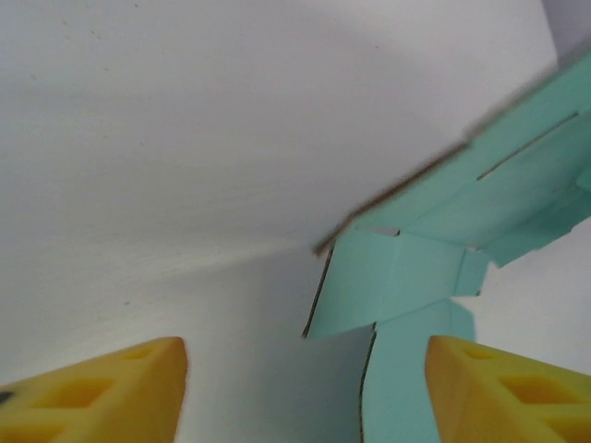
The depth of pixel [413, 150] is 28.8 cm.
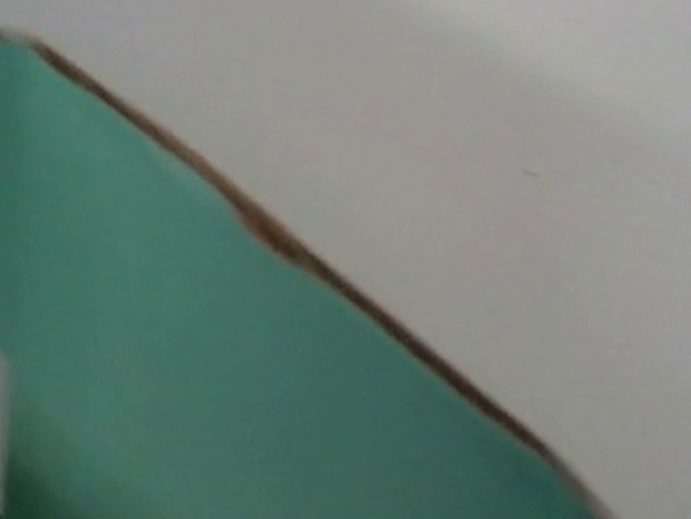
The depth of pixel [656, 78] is 23.2 cm.
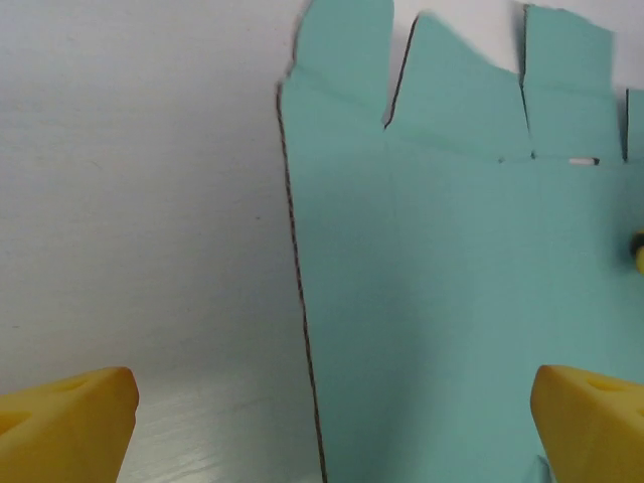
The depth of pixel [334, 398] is 14.7 cm.
